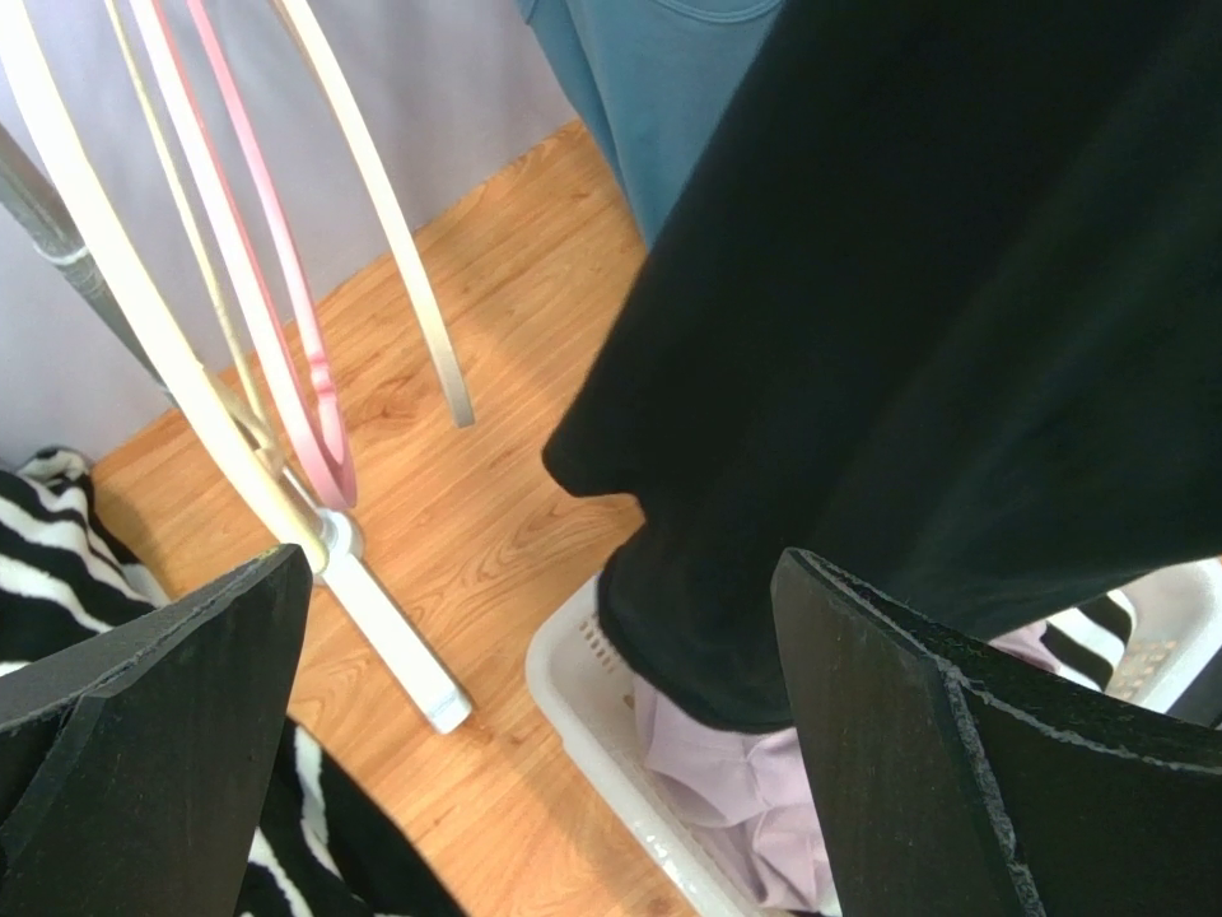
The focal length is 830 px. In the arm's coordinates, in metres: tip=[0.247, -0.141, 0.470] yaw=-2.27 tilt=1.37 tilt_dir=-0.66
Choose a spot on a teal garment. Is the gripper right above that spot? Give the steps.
Teal garment: at (656, 75)
Where the gripper would land: (656, 804)
Offset right in the picture ~ 0.030 m
Offset up in the picture ~ 0.370 m
Picture right, in the arm's axes = (cos(yaw), sin(yaw)) = (cos(-2.27), sin(-2.27)) = (-0.644, -0.765)
Picture up, in the arm's axes = (-sin(yaw), cos(yaw)) = (0.765, -0.644)
Move = offset right * picture right + offset up * picture up = 0.030 * (-0.644, -0.765) + 0.370 * (0.765, -0.644) = (0.264, -0.261) m
New position = tip + move = (0.247, -0.141) + (0.264, -0.261) = (0.511, -0.402) m
Length of the move = sqrt(0.264**2 + (-0.261)**2) = 0.371 m
Lined up (within 0.02 m)? 0.371 >= 0.02, so no
